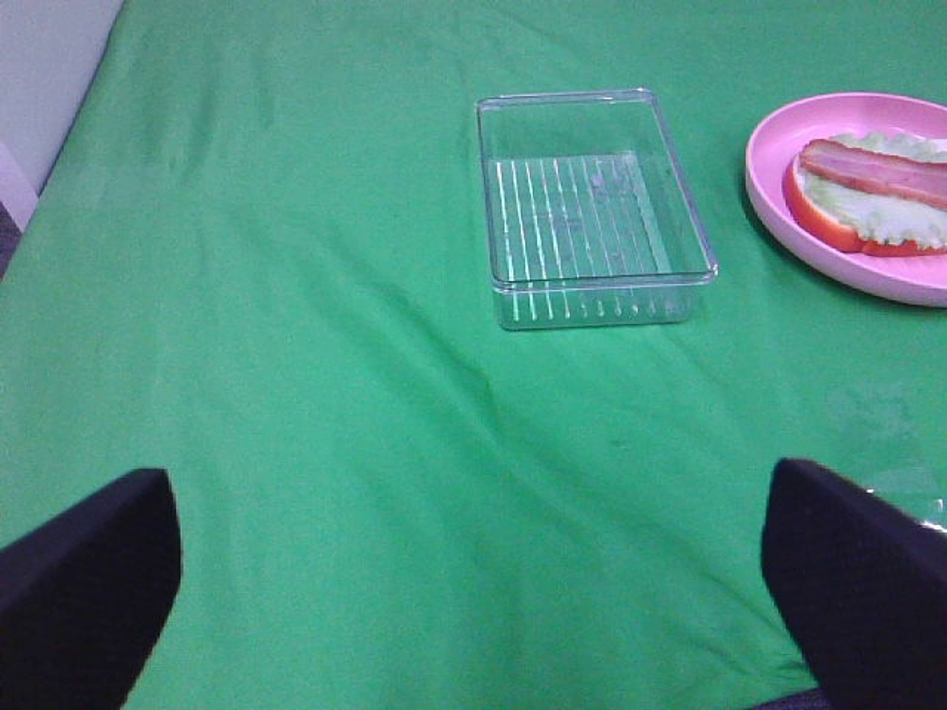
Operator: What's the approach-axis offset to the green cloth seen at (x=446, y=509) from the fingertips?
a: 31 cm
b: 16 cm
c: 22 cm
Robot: c
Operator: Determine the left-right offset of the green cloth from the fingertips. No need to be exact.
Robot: 1 cm to the left
